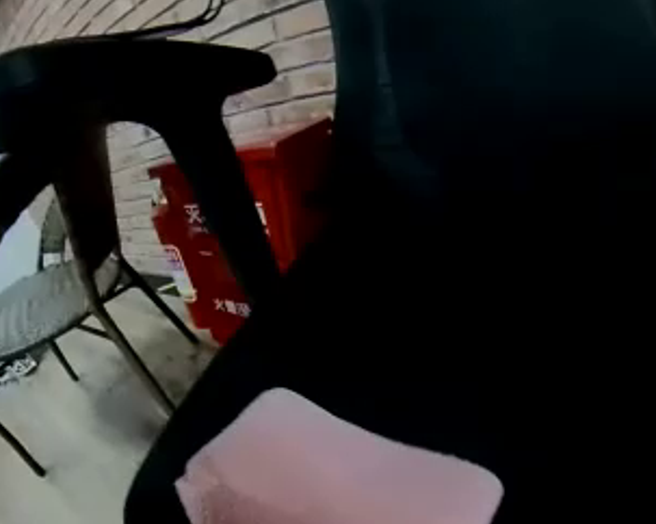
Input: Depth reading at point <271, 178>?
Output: ~60.9 centimetres
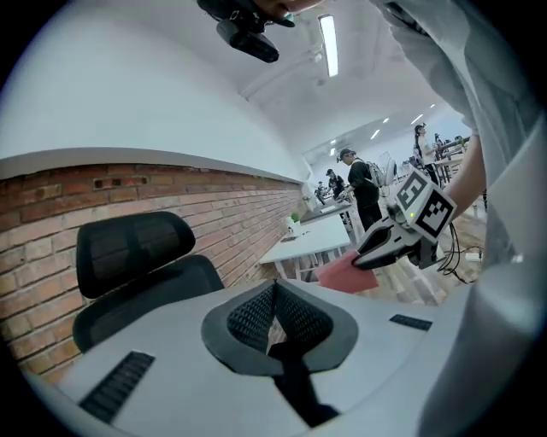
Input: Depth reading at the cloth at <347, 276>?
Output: ~22.3 centimetres
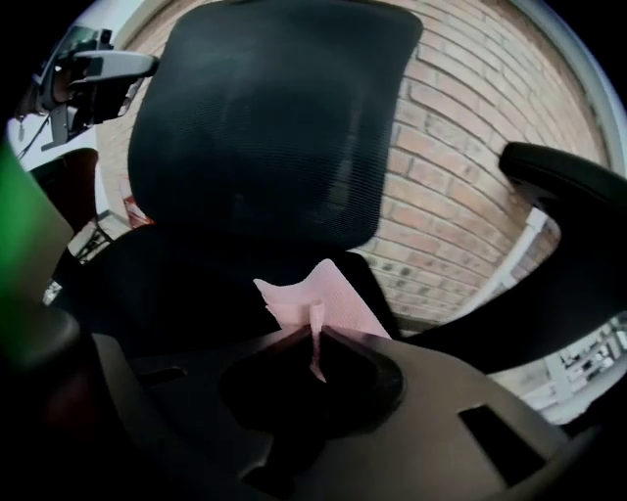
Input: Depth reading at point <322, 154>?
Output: ~18.6 centimetres
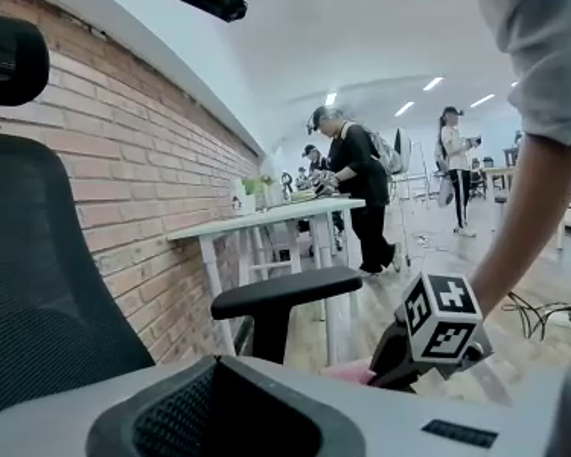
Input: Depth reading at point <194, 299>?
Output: ~86.8 centimetres
